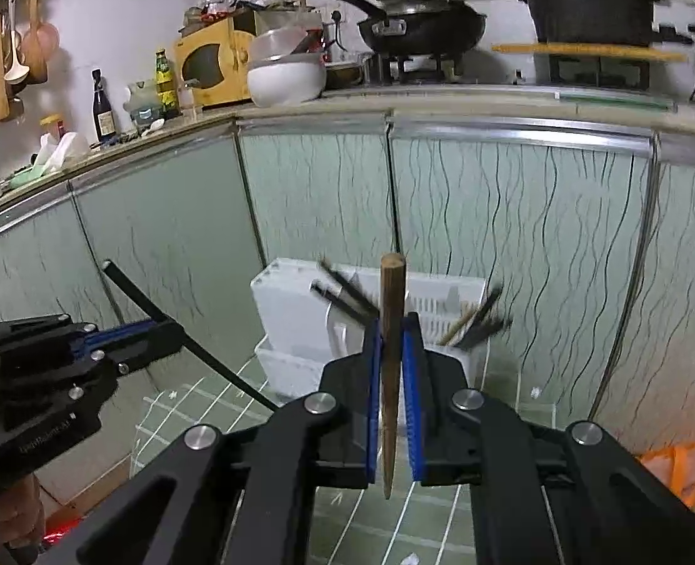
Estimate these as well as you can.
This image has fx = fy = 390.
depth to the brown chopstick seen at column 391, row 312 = 111mm
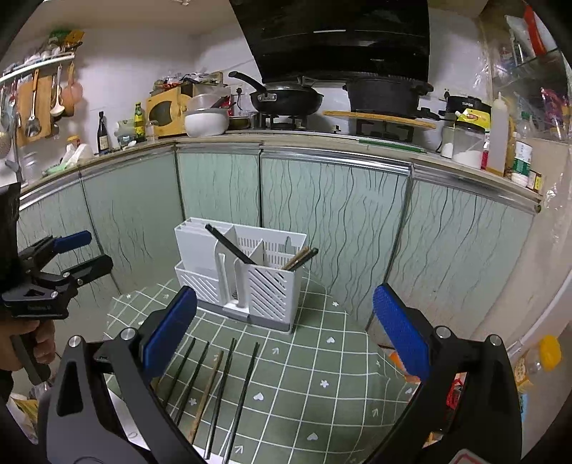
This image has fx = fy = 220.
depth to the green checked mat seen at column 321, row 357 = 347mm
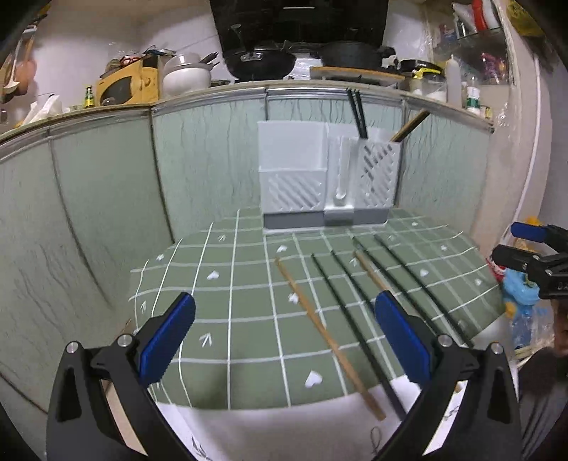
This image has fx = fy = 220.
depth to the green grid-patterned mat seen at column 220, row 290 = 253mm
